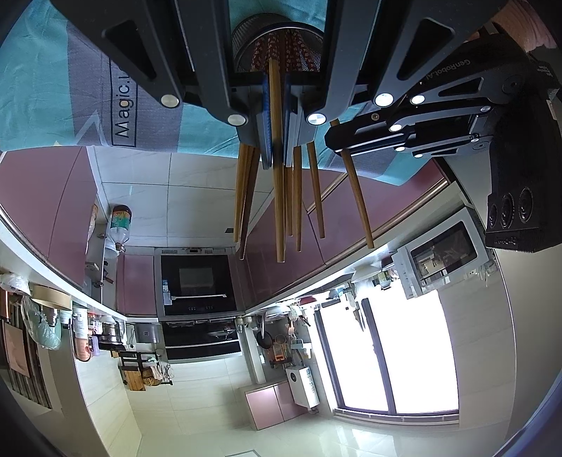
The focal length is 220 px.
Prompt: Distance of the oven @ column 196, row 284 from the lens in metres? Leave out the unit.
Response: 2.039

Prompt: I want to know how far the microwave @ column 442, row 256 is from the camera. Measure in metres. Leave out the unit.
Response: 0.675

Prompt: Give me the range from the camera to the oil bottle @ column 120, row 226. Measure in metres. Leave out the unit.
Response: 1.268

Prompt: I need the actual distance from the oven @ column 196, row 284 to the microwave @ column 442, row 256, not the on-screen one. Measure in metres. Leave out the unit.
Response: 2.115

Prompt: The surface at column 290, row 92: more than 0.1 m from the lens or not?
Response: No

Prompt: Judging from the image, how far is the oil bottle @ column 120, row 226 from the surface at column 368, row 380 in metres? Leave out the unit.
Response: 2.473

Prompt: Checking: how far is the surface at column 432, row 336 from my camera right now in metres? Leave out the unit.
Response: 1.017

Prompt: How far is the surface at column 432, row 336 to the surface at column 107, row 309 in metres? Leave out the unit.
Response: 2.204

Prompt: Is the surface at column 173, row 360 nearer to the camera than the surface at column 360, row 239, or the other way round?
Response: surface at column 360, row 239

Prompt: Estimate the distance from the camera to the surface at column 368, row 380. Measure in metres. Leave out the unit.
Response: 1.436

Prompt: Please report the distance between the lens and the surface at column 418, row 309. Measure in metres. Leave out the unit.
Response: 1.168

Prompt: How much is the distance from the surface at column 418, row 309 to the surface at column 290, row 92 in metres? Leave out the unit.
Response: 1.634

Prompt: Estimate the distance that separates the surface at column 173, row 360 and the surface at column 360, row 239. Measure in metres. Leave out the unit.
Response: 2.362

